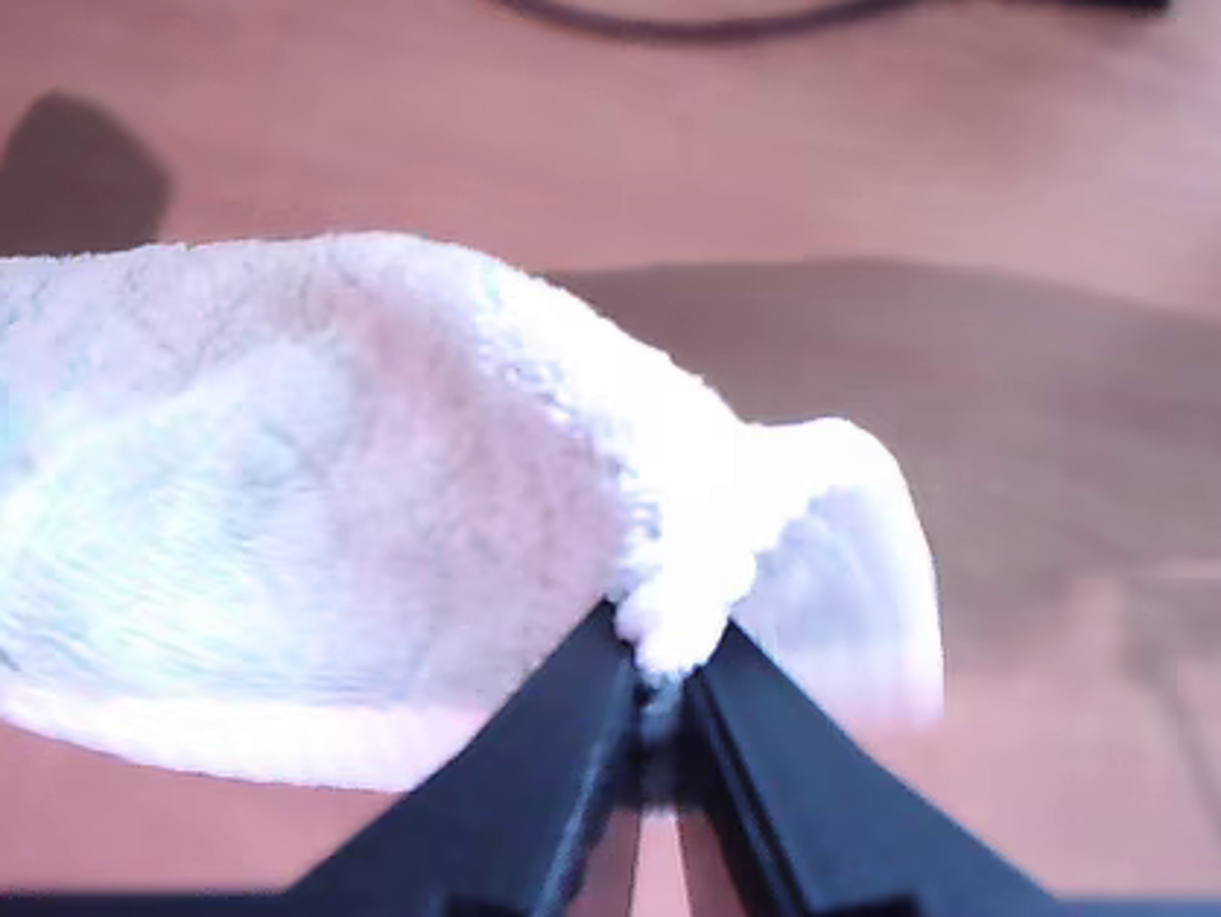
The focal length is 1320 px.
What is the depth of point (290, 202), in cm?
42.6
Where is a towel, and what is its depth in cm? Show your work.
Pixel: (229, 506)
Endpoints: (293, 243), (322, 783)
Span in the image = √((322 - 293)² + (783 - 243)²) = 541 px
Actual span ≈ 7.3 cm
Distance from the camera = focal length × actual span / span in the image = 1320 × 7.3 / 541 = 17.8 cm
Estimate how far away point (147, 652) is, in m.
0.18
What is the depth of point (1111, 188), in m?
0.34
